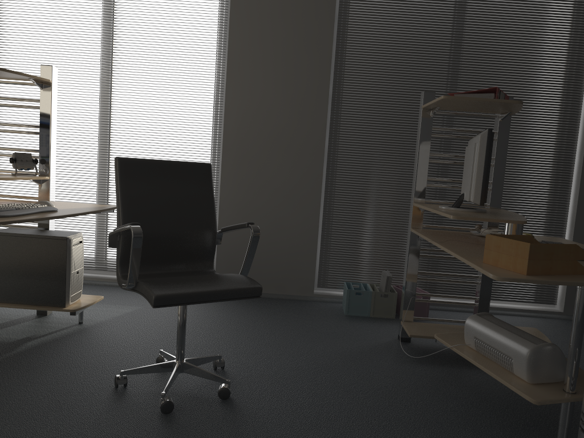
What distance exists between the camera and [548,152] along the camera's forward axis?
3987 millimetres

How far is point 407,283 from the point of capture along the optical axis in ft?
10.4

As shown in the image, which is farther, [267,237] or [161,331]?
[267,237]

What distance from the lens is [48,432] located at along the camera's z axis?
1909mm

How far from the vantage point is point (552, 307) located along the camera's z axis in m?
4.17

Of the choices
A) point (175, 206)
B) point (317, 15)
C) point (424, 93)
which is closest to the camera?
point (175, 206)

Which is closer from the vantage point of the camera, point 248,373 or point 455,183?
point 248,373

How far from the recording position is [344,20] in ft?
12.8

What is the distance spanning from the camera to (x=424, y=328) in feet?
10.1

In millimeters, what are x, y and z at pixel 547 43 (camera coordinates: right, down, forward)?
(1970, -1351, 3896)

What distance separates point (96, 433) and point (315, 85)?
2.85 m

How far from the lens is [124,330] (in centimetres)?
306

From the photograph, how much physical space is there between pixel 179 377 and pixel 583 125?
3525mm

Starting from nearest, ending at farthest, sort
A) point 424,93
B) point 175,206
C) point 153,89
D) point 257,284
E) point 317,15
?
1. point 257,284
2. point 175,206
3. point 424,93
4. point 317,15
5. point 153,89

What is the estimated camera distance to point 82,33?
3.95m

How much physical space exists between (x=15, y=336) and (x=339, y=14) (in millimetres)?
3137

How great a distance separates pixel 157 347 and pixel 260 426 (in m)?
1.00

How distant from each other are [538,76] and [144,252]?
328 centimetres

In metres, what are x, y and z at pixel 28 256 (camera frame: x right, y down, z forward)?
(-1.54, 0.22, 2.95)

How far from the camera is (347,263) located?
410 centimetres

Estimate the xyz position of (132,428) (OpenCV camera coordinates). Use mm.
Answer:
(-626, 818, 1980)

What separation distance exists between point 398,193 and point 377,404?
6.76 feet

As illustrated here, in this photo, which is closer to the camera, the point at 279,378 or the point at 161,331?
the point at 279,378
